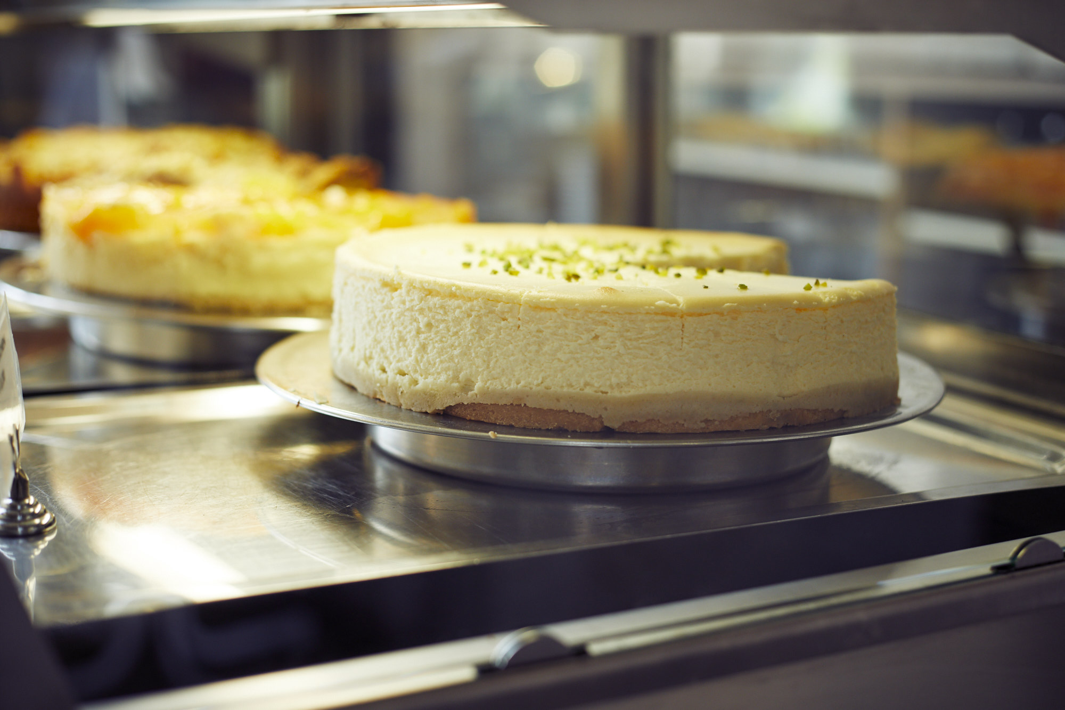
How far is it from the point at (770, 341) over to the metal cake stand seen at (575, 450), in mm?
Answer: ~99 mm
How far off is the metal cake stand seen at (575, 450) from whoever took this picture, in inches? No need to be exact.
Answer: ~28 in
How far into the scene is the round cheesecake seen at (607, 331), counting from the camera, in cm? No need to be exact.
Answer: ~69 cm
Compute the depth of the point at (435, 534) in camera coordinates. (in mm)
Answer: ~666 mm
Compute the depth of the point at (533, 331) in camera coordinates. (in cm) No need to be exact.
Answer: ~70 cm
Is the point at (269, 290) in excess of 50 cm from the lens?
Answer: yep
